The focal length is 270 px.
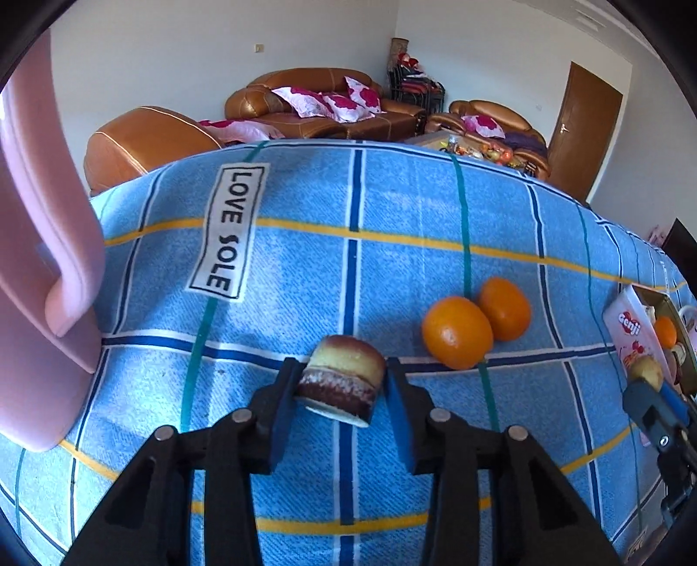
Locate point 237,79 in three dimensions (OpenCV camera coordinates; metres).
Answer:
(-0.855, -1.802, 1.528)

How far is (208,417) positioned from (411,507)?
99 mm

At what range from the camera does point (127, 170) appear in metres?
0.551

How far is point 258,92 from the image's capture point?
5.071 feet

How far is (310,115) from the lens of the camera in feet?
5.124

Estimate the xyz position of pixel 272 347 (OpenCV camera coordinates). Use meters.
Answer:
(-0.035, 0.025, 0.131)

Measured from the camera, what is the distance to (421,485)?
94mm

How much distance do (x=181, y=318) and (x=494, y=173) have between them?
250 mm

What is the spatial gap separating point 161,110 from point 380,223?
0.997 metres

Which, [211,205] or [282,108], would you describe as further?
[282,108]

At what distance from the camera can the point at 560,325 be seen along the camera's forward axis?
15.5 cm

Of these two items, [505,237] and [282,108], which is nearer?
[505,237]

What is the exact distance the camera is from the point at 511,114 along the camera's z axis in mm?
2284

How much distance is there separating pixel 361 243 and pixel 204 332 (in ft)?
0.341

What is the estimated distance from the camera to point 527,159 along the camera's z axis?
2.084 m

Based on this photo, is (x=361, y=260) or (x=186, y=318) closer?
(x=186, y=318)

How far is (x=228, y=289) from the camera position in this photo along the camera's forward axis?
14.3 centimetres
